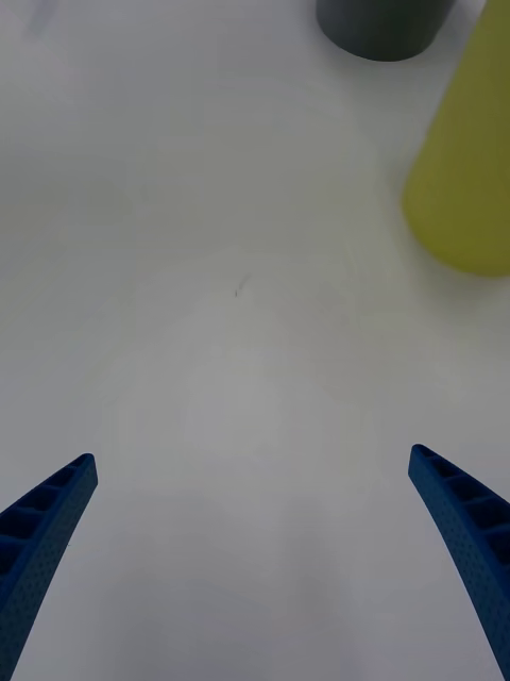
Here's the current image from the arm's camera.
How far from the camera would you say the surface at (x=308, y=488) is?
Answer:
It's roughly 0.340 metres from the lens.
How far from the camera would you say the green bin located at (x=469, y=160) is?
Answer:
It's roughly 0.317 metres from the lens.
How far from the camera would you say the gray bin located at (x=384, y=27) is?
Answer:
It's roughly 0.456 metres from the lens.
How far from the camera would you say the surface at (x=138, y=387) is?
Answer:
It's roughly 0.352 metres from the lens.
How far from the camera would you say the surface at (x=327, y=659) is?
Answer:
It's roughly 0.302 metres from the lens.
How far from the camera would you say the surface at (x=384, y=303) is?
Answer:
It's roughly 0.396 metres from the lens.
